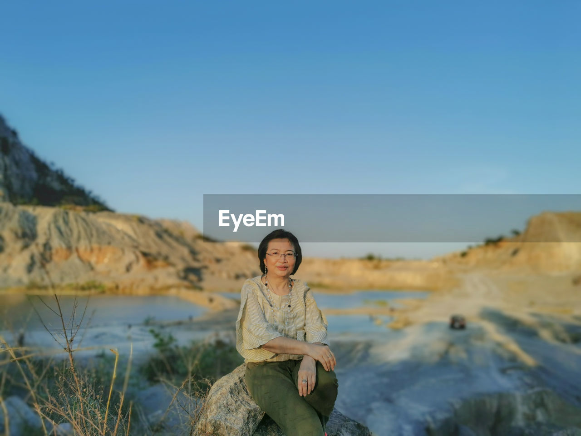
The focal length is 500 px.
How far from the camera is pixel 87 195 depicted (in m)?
26.5

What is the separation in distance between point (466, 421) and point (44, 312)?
351 inches

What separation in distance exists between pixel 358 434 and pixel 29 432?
2574mm

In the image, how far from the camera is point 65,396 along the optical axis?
3459 millimetres

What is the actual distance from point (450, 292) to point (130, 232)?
1439 inches

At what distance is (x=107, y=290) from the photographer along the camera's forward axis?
848 inches

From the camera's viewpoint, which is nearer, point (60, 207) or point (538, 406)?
point (538, 406)

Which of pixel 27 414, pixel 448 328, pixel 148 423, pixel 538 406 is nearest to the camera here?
pixel 27 414

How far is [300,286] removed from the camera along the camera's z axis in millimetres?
3871

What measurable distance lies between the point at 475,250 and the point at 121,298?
189 feet

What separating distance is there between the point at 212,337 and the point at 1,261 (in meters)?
10.4

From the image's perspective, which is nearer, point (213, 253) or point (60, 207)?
point (60, 207)

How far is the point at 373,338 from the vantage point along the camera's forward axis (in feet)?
68.1

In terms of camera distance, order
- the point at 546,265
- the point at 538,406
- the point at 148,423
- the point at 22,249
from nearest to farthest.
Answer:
the point at 148,423, the point at 538,406, the point at 22,249, the point at 546,265

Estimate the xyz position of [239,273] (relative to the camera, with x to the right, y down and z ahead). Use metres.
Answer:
(-3.76, 4.07, 36.97)

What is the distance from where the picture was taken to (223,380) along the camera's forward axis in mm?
4031

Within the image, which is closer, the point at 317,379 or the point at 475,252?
the point at 317,379

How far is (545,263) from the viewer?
170ft

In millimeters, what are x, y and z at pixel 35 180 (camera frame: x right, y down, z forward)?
(-13882, -2011, 27266)

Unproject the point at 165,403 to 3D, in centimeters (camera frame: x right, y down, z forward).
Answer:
(-203, 303, 817)

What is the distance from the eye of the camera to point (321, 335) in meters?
3.66

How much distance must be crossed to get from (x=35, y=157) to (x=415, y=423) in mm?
27390

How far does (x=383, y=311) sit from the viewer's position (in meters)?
36.2
